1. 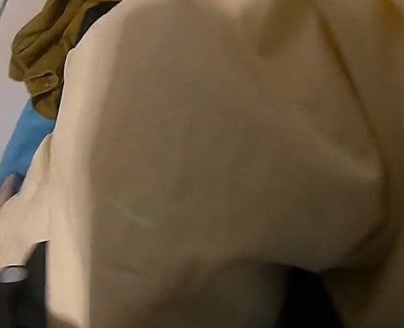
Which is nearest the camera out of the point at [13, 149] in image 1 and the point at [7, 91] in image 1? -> the point at [7, 91] in image 1
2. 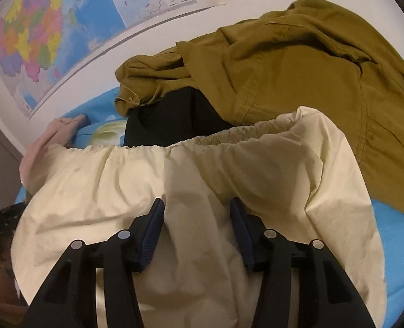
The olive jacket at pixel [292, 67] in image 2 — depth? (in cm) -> about 10.7 cm
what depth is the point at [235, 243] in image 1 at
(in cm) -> about 6.1 cm
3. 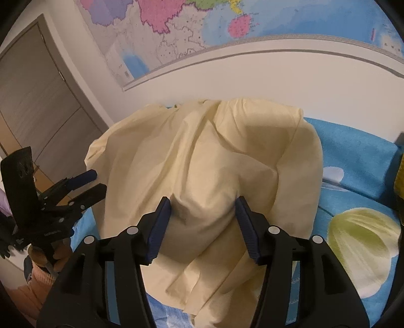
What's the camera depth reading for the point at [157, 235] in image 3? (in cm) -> about 8.0 cm
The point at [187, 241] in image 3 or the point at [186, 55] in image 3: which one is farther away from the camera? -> the point at [186, 55] in image 3
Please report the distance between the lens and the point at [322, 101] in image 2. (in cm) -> about 9.7 cm
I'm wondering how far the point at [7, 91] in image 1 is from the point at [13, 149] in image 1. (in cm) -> about 10.4 cm
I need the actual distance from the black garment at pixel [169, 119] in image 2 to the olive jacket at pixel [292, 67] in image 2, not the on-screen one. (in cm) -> about 12.8 cm
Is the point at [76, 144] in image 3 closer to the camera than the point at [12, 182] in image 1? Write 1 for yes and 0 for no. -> 0
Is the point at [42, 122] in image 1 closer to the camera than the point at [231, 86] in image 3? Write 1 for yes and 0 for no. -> 0
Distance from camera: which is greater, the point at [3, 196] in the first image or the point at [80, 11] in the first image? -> the point at [3, 196] in the first image
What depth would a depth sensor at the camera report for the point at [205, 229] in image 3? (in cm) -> about 10.2 cm
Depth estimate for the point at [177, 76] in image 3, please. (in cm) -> about 26.8 cm
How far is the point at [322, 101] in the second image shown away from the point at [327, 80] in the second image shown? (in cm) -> about 2.3 cm
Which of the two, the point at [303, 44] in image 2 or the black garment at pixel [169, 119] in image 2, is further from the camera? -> the black garment at pixel [169, 119] in image 2
